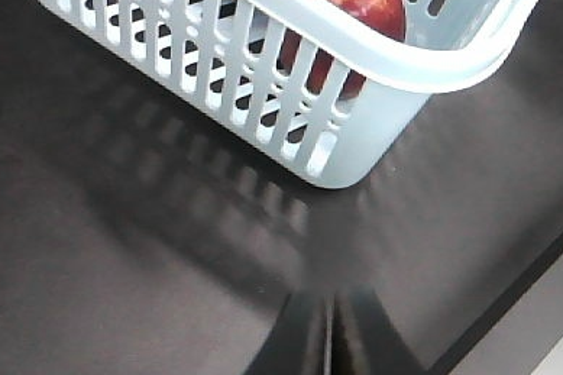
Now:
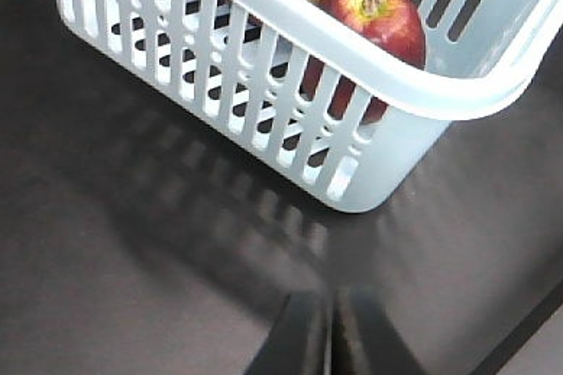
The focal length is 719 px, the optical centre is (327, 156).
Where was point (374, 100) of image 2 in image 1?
[352, 74]
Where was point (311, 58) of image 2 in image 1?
[288, 31]
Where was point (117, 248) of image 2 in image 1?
[94, 226]
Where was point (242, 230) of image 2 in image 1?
[221, 207]
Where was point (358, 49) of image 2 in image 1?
[336, 23]
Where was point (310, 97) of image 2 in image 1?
[288, 72]
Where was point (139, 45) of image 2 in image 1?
[113, 20]
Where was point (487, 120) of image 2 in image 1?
[466, 93]
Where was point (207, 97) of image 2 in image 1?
[184, 73]
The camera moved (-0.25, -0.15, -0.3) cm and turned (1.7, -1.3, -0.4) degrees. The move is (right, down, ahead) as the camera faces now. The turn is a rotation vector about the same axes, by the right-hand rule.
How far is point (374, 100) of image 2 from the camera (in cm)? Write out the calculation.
Same point in image 1: (352, 74)
Lens distortion: small
Without the rotation = (352, 74) rotated by (-1.7, 1.3, 0.4) degrees = (369, 96)
Shift in x = 369 - 374 = -5 px, too small to triangulate
Depth by eye ≈ 31.9 cm
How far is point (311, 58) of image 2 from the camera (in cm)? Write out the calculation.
Same point in image 1: (288, 31)
Lens distortion: small
Without the rotation = (288, 31) rotated by (-1.7, 1.3, 0.4) degrees = (305, 53)
Shift in x = 305 - 311 = -6 px, too small to triangulate
Depth by eye ≈ 34.4 cm
